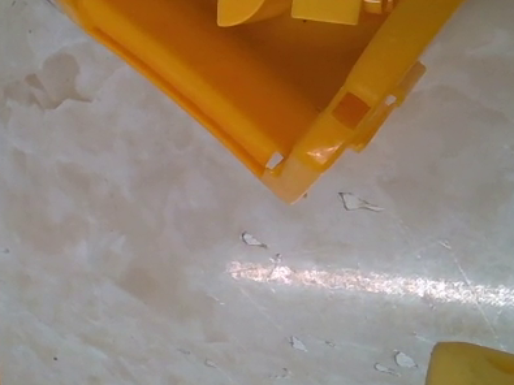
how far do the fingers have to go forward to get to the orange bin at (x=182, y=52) 11.1 cm
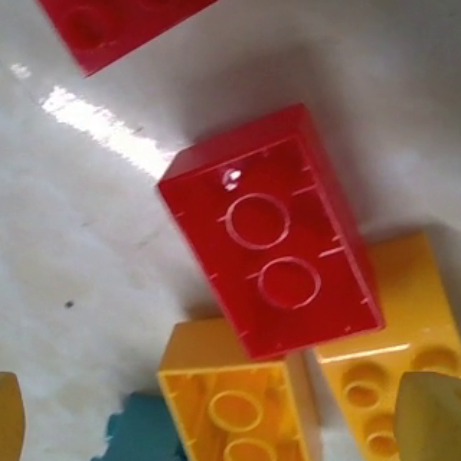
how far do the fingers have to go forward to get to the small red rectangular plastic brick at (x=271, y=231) 3.2 cm
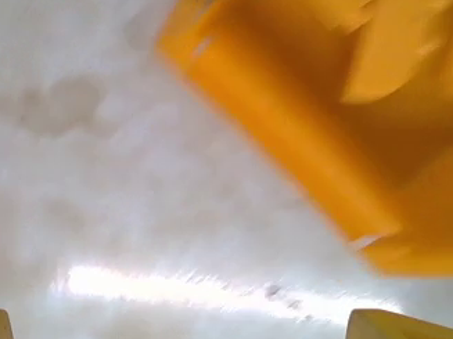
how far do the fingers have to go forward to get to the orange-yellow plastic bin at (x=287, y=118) 9.7 cm
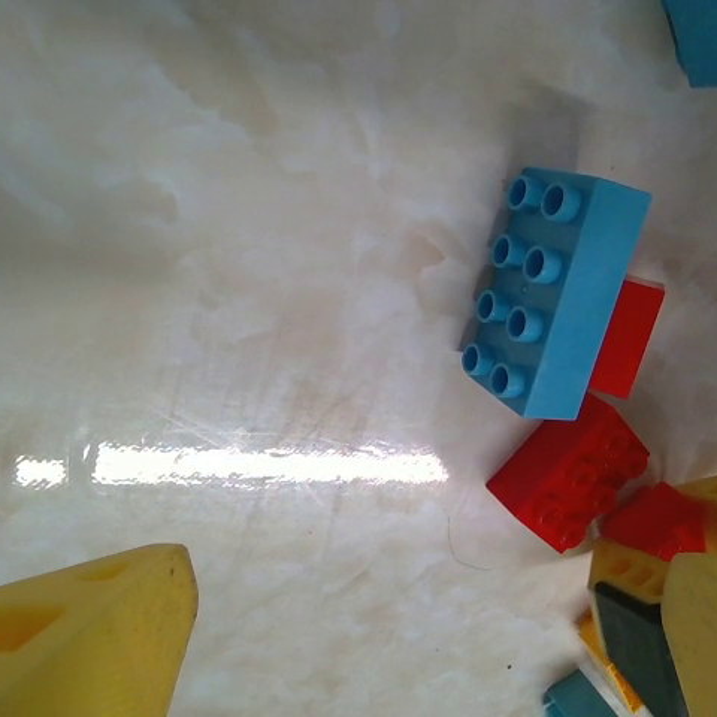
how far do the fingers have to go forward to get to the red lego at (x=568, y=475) 8.6 cm
